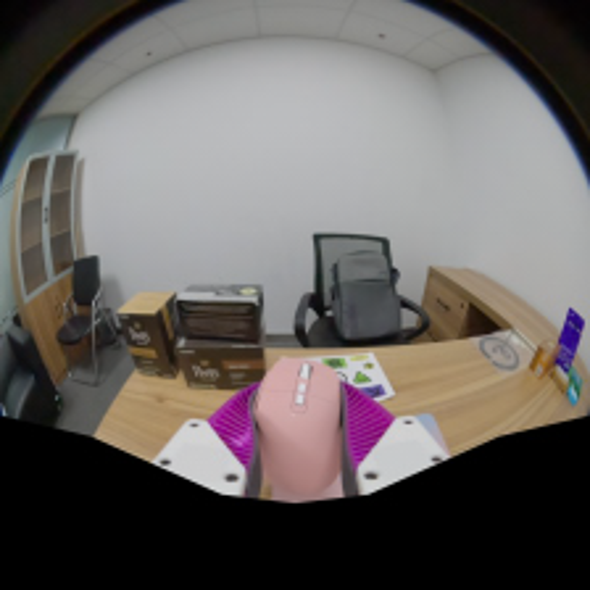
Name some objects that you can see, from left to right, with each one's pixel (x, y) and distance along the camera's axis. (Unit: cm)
1. brown cardboard box: [146, 320], 33.0 cm
2. brown cardboard box: [206, 364], 35.0 cm
3. black chair: [312, 314], 174.6 cm
4. gray backpack: [364, 301], 103.3 cm
5. wooden cabinet: [451, 312], 100.9 cm

